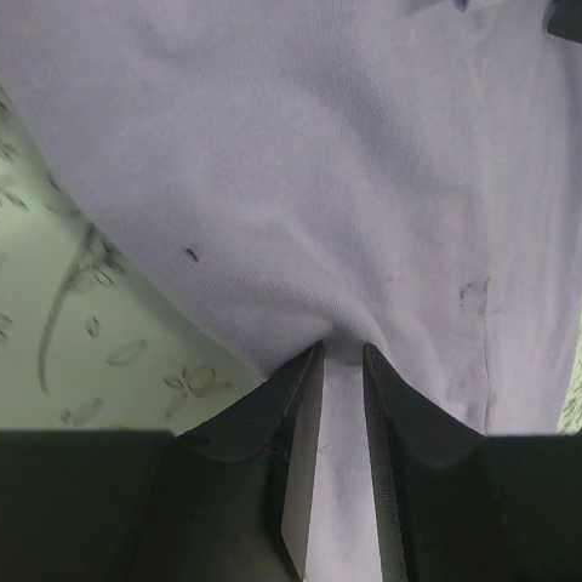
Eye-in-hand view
Need depth of the lavender cloth near (374, 170) from the camera. Report lengths in cm. Digits only. 13.6
side-to-side offset of the lavender cloth near (374, 170) from fingertips
Report lengths in cm. right 1.0
